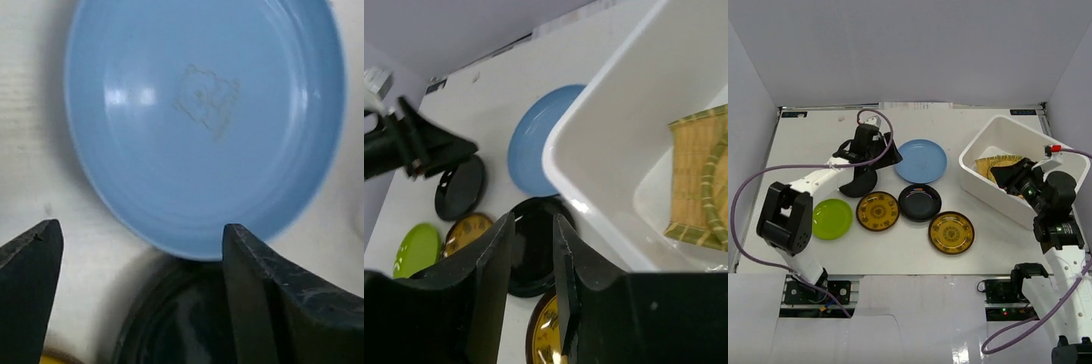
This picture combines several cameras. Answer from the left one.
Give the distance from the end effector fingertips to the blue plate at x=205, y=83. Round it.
I estimate 15 centimetres.
